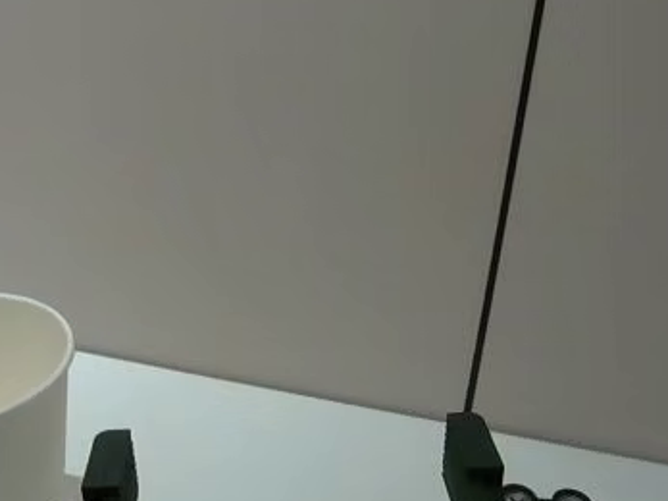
Please tell me the depth of the spot at 79,290 as seen from the camera. Give it in m. Answer: 0.460
The spot at 102,476 or the spot at 503,413, which one's closer? Answer: spot at 102,476
Tell me by how much the spot at 405,324 is farther from the camera than the spot at 282,52. Give it in m. Answer: 0.058
What is the direct line distance between the spot at 282,52 and the spot at 102,476 in m? Answer: 0.268
distance from the spot at 657,490 to the spot at 642,288 in m? Answer: 0.104
